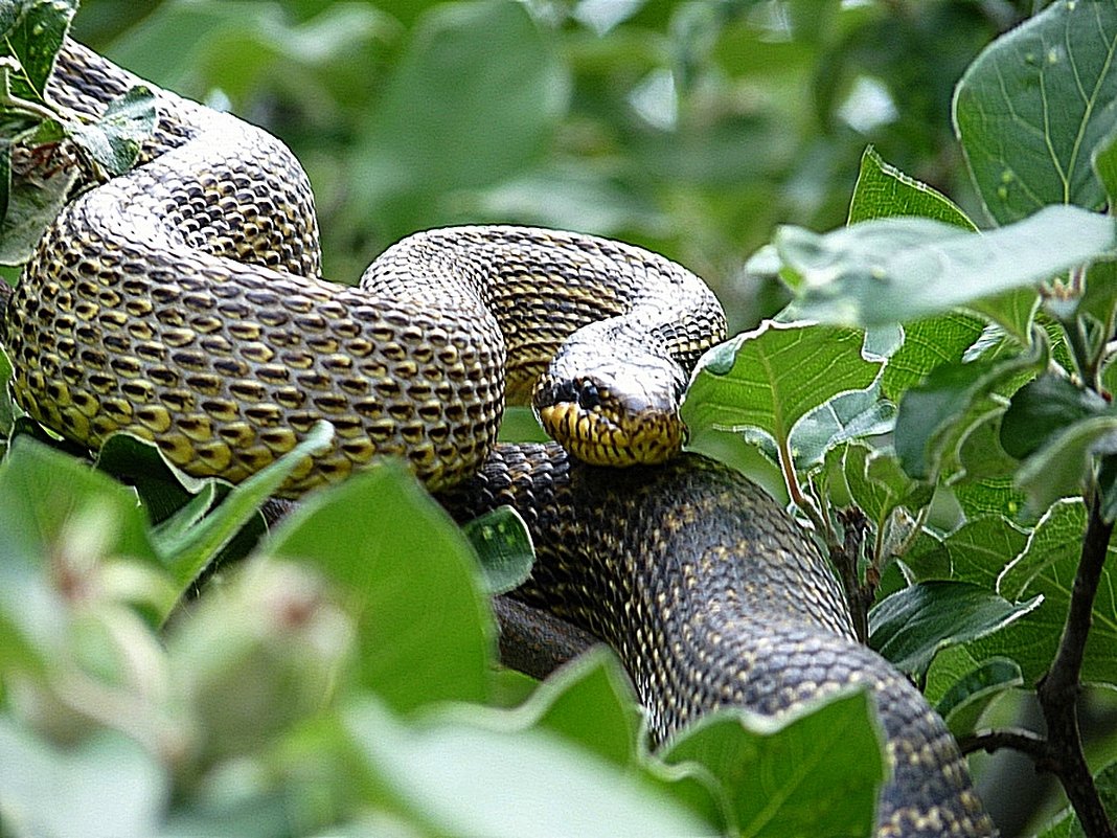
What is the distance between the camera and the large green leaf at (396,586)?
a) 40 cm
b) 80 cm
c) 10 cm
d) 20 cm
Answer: a
